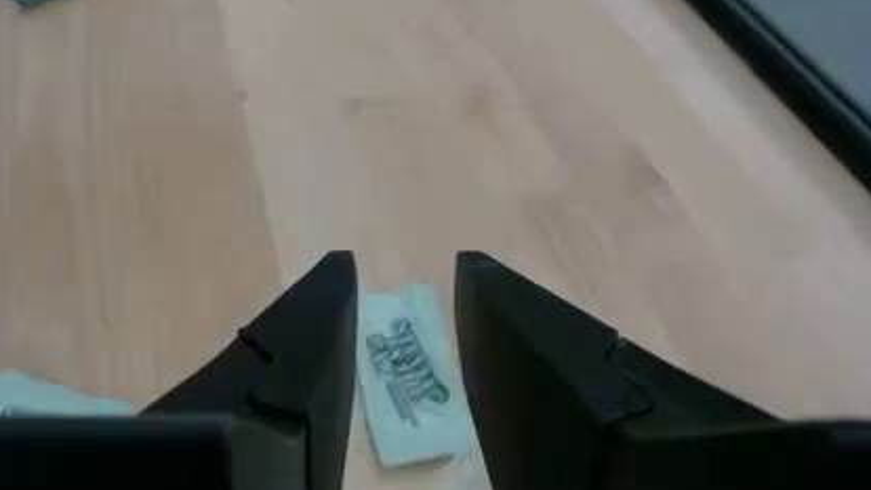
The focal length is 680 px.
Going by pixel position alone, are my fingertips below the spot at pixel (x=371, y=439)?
No.
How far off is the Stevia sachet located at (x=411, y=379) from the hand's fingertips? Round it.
13 cm in a straight line.
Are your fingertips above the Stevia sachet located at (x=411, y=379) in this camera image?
Yes.
